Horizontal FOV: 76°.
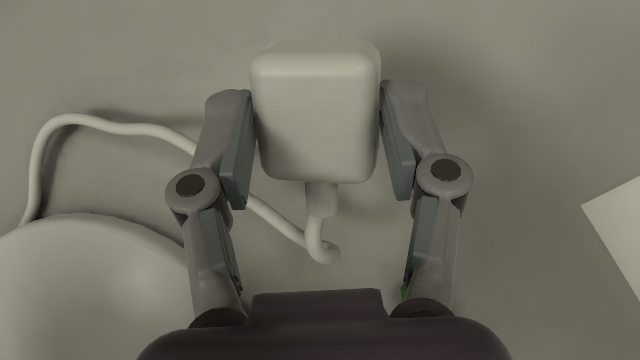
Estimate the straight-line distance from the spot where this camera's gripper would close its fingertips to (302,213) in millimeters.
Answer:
96

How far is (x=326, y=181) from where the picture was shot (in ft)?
0.41

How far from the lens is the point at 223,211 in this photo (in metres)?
0.10

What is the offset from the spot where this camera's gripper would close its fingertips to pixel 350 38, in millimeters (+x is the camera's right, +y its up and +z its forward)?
(15, 48, 65)

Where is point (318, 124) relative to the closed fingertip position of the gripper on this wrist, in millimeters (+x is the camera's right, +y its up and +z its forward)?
(0, -1, -6)

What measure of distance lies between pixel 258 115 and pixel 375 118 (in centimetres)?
3.3

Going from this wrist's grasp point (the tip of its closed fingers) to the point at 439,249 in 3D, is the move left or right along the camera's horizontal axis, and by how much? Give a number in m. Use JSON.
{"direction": "right", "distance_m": 0.024}

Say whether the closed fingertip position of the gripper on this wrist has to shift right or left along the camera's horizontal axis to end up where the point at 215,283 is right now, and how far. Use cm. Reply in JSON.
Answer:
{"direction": "left", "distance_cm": 2.0}

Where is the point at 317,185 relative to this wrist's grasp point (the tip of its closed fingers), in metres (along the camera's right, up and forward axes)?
(0.000, -0.018, 0.010)

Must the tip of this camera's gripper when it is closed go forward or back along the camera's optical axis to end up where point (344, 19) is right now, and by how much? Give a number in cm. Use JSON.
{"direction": "forward", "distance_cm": 6.3}

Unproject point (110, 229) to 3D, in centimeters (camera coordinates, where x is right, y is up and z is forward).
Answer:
(-11.1, -2.6, 21.8)

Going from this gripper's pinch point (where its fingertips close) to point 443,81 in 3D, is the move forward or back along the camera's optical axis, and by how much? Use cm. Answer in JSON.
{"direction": "forward", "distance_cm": 6.2}

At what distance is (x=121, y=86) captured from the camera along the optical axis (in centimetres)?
21.2

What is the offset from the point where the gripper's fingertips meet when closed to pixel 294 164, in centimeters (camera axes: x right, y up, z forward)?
(-0.7, -1.1, 0.2)

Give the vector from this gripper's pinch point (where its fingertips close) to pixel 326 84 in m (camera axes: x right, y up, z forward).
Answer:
(0.003, 0.009, -0.012)

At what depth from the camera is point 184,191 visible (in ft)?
0.31

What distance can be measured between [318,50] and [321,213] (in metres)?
0.05

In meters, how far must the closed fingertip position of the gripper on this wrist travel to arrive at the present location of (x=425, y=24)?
0.09

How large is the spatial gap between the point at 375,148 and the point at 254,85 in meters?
0.04

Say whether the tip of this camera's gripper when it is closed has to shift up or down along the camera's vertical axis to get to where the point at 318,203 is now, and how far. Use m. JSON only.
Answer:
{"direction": "down", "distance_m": 0.023}
